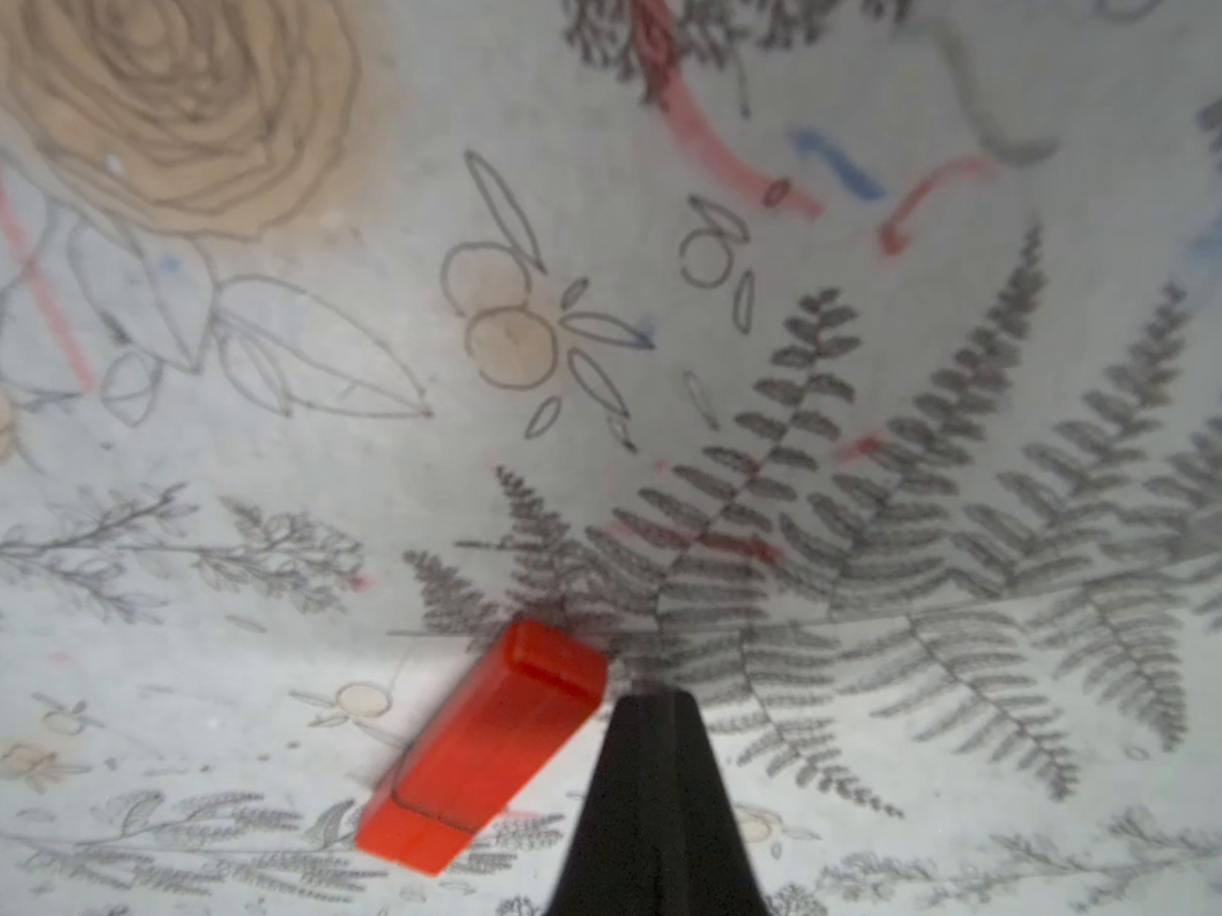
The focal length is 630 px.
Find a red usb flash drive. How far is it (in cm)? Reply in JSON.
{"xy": [527, 693], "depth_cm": 9.1}
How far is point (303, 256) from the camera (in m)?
0.069
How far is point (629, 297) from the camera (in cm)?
7.1
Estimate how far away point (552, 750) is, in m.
0.097
